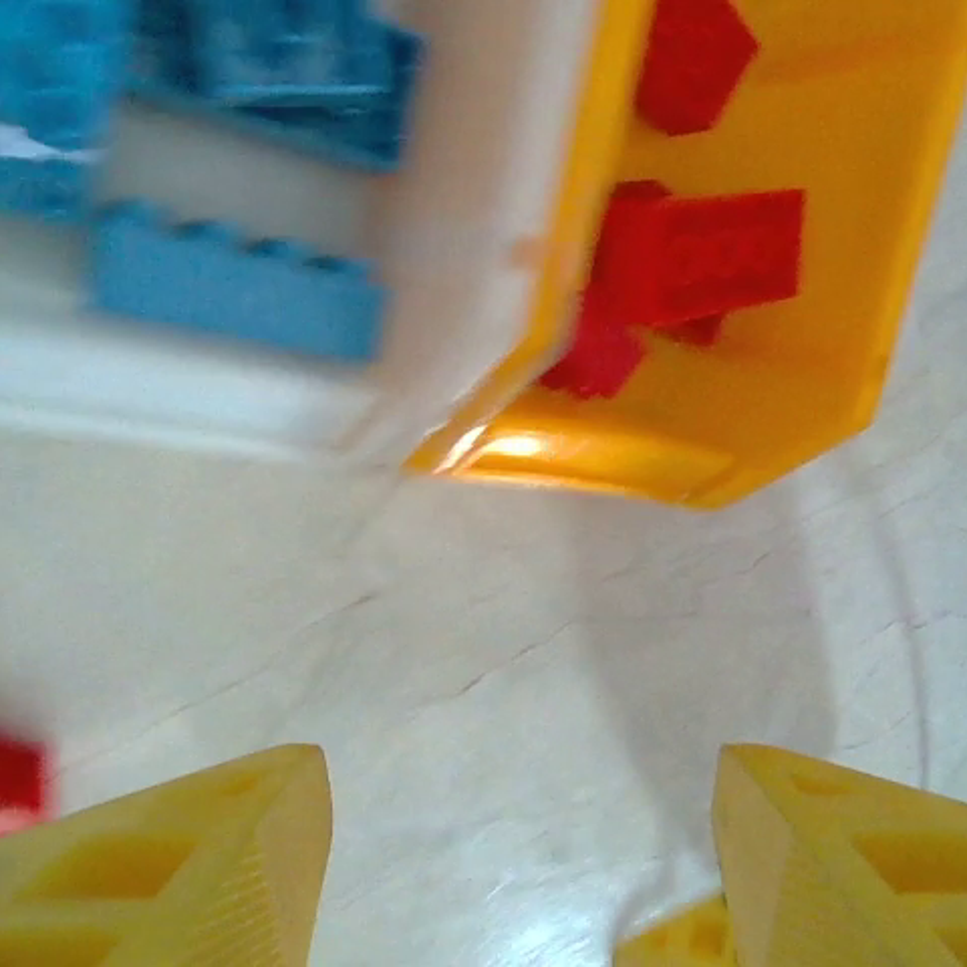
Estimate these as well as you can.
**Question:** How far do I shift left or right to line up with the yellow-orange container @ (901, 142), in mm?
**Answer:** Right: 106 mm.

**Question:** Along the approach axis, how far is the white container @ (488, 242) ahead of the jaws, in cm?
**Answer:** 9.5 cm.

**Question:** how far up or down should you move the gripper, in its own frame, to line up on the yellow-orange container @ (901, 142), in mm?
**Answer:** Up: 63 mm.

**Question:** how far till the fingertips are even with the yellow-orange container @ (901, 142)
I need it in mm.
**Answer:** 169 mm.

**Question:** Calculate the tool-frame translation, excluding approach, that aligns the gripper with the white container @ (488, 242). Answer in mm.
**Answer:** Left: 6 mm, up: 47 mm.

